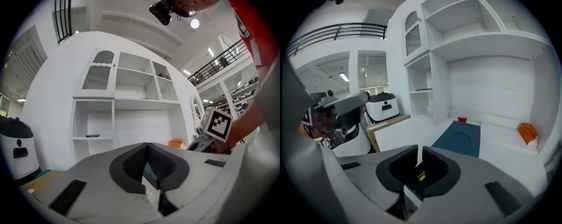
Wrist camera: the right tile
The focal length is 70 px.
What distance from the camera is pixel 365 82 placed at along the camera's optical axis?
11.069 ft

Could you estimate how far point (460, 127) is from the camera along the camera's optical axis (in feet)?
0.96

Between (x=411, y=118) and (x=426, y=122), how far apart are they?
0.607 feet

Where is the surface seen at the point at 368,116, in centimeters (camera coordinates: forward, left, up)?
(97.5, 96.1, -9.5)

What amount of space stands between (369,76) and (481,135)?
193.57 inches

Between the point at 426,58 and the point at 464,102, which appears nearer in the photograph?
the point at 426,58

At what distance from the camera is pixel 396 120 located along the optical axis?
2.766 ft

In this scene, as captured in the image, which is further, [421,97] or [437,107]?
[421,97]

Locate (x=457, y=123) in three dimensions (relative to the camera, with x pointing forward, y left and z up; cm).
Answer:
(33.0, -19.1, -6.9)

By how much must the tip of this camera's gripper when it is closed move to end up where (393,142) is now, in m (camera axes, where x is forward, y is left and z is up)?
(0.232, 0.156, -0.127)

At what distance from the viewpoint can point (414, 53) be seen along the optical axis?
1.254ft

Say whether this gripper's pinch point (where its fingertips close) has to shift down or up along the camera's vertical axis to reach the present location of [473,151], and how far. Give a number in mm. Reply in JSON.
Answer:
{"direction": "down", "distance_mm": 74}

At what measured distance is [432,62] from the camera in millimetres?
338

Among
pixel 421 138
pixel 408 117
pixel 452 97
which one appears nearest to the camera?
pixel 421 138

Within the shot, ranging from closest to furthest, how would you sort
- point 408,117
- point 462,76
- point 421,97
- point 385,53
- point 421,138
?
point 421,138, point 462,76, point 421,97, point 408,117, point 385,53

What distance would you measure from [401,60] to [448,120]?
1.18 meters

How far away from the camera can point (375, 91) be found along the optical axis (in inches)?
199.67

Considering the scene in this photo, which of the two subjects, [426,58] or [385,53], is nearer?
[426,58]

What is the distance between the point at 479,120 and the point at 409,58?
28.45 inches

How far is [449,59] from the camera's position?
42.4cm

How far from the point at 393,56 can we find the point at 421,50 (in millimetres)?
1215

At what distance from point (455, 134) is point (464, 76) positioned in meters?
0.44

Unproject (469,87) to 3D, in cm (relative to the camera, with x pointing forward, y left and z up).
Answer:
(42.0, -35.3, 17.7)

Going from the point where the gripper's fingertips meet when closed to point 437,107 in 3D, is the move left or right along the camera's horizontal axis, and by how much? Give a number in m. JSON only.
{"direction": "right", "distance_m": 0.104}

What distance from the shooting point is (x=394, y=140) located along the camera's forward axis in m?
0.35

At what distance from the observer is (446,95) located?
489mm

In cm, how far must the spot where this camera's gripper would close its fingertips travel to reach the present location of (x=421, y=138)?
28.2
